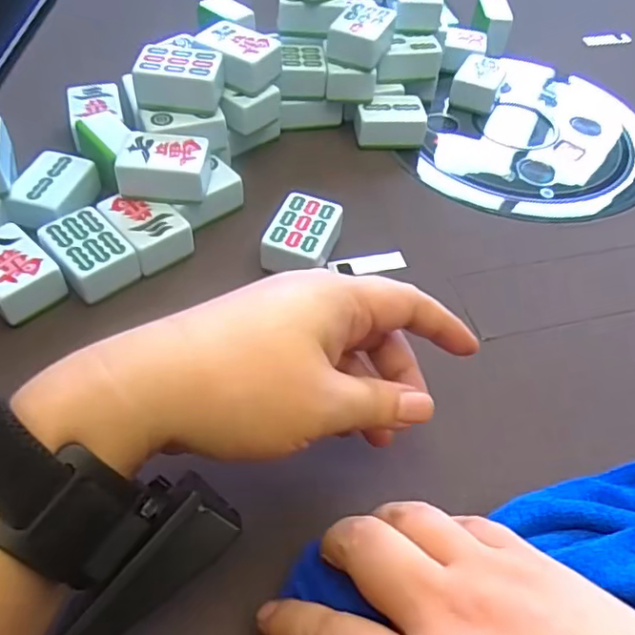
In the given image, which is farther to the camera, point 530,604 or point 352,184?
point 352,184

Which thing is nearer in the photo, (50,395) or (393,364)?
(50,395)

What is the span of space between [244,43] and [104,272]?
0.186 meters

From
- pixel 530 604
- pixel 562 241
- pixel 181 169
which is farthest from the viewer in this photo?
pixel 562 241

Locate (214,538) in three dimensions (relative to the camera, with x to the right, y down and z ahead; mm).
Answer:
(-39, 83, 221)

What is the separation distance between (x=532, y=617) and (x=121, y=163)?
12.31 inches

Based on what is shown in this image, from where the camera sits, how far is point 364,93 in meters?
0.452

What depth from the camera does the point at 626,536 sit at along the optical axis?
0.788ft

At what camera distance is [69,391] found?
0.185 m

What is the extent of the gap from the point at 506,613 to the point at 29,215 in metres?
0.338

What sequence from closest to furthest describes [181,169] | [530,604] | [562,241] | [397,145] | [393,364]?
[530,604] < [393,364] < [181,169] < [562,241] < [397,145]

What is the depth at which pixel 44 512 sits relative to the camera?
0.174 meters

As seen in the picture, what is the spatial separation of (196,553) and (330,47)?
0.361 m

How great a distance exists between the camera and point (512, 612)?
178 mm

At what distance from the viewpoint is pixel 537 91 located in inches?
20.63

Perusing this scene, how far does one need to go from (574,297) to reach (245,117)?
252mm

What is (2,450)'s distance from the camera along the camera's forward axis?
7.00 inches

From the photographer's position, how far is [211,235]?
391 millimetres

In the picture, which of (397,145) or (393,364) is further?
(397,145)

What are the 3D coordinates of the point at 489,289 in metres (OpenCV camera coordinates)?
(0.110, -0.018, 0.377)

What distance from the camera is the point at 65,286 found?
0.344 meters

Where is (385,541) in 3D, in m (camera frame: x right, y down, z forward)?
(0.024, 0.079, 0.208)

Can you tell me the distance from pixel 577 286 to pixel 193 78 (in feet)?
0.921
